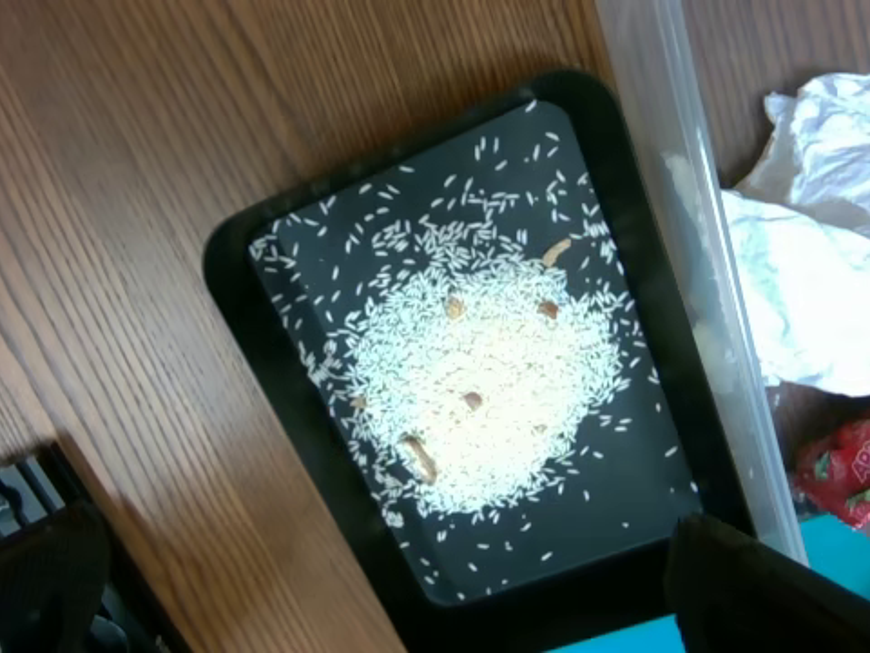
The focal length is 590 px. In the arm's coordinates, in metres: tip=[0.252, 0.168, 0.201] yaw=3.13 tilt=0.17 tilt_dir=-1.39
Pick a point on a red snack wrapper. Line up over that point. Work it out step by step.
Red snack wrapper: at (852, 465)
Spot straight below the gripper: (406, 269)
Gap right in the image ≈ 0.215 m
Gap up in the image ≈ -0.084 m
Image right, in the arm's axes = (cos(yaw), sin(yaw)) = (cos(3.13), sin(3.13)) = (-1.000, 0.012)
Image up, in the arm's axes = (-sin(yaw), cos(yaw)) = (-0.012, -1.000)
Move = gap right × image right + gap up × image up = 0.215 × (-1.000, 0.012) + (-0.084) × (-0.012, -1.000) = (-0.214, 0.087) m
New position = tip + move = (0.252, 0.168) + (-0.214, 0.087) = (0.038, 0.255) m
Length of the move = √((-0.214)² + 0.087²) = 0.231 m
Lined up before the move (within 0.02 m)? 0.231 ≥ 0.02, so no
